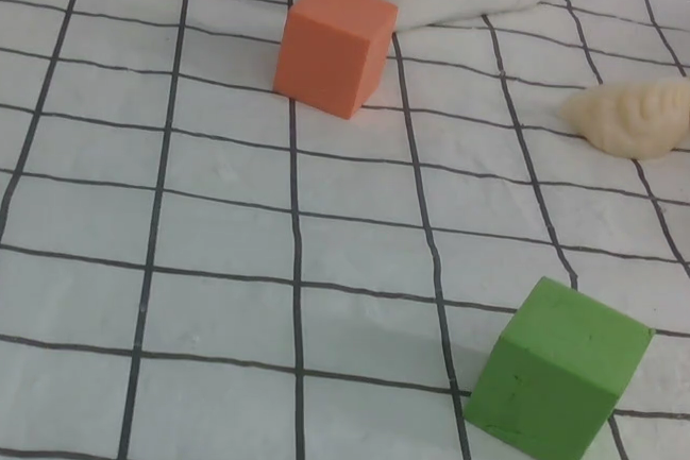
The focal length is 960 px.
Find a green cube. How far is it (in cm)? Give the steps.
Position in the image: (570, 344)
Edges: (516, 447), (595, 300)
Size in pixels = √((595 - 516)² + (447 - 300)²) = 167 px
Actual size ≈ 4.6 cm
Distance = focal length × actual size / size in pixels = 960 × 4.6 / 167 = 26.4 cm
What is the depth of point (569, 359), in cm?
25.2
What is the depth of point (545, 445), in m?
0.267
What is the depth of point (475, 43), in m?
0.445
